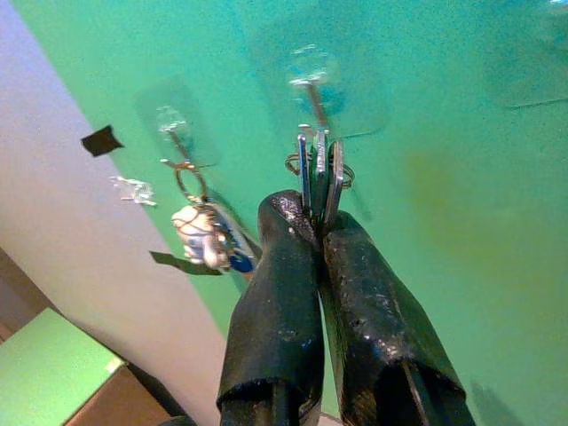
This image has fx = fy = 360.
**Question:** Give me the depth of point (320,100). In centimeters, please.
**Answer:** The depth is 16.0 cm.

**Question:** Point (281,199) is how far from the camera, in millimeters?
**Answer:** The camera is 95 mm from point (281,199).

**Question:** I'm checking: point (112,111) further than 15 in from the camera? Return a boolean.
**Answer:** false

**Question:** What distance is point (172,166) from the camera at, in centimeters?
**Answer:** Point (172,166) sits about 24.1 cm away.

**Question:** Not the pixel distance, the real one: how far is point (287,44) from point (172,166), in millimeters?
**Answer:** It's about 125 mm.

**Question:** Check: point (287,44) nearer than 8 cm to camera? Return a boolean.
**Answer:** false

